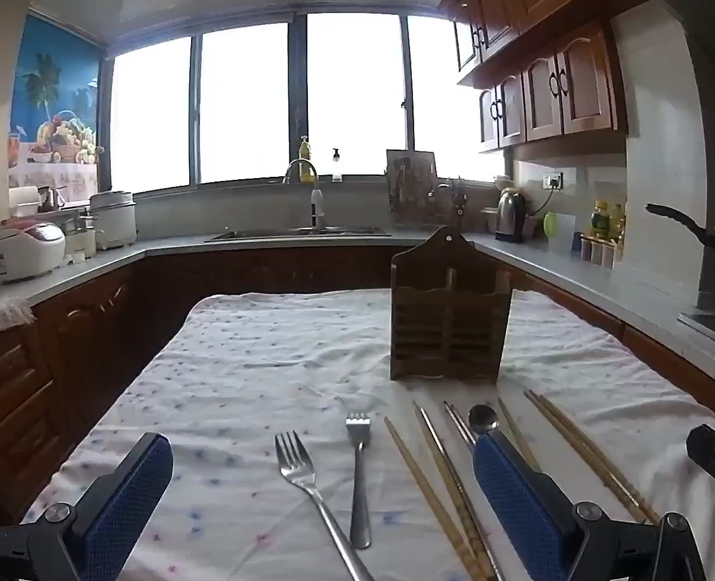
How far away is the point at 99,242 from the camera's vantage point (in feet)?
4.743

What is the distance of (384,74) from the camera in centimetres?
199.3

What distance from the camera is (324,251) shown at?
1479 millimetres

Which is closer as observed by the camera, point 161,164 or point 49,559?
point 49,559

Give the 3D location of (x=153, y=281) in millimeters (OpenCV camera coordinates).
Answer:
(-899, -58, 1441)

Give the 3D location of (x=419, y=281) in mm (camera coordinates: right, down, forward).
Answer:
(81, -13, 474)

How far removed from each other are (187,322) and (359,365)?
364 mm

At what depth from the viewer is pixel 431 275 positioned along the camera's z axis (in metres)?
0.473

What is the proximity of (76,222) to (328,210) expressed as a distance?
1.315 m

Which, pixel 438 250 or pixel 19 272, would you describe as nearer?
pixel 438 250

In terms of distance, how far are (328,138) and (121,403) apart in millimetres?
2007

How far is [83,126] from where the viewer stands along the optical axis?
1.649 m

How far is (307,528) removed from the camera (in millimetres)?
218

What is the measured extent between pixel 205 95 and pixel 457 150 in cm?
162.0

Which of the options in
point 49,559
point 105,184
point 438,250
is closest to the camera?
point 49,559

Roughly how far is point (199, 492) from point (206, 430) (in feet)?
0.298

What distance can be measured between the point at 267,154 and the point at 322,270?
1.027 m

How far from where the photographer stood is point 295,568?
182 millimetres

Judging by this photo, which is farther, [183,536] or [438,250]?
[438,250]

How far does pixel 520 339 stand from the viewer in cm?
56.9

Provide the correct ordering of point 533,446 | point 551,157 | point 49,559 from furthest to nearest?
point 551,157
point 533,446
point 49,559

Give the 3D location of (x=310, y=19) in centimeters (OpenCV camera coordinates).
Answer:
(-25.0, -176.1, 186.1)

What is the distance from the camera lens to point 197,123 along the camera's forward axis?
197.3 cm
